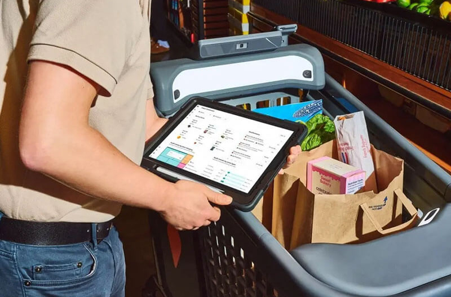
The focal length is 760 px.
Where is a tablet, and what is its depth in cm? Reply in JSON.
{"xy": [222, 149], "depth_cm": 167.8}
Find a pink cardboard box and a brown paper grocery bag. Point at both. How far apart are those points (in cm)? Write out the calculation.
Pink cardboard box: pixel (333, 177), depth ≈ 168.7 cm
Brown paper grocery bag: pixel (347, 207), depth ≈ 154.5 cm
Difference across the image ≈ 5.6 cm
Depth difference = 168.7 - 154.5 = 14.2 cm
Distance = √(difference across the image² + depth difference²) = √(5.6² + 14.2²) = 15.3 cm
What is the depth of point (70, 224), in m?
1.497
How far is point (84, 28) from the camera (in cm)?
127.6
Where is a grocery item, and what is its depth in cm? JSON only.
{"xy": [355, 145], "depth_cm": 175.0}
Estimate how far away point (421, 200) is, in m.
1.652
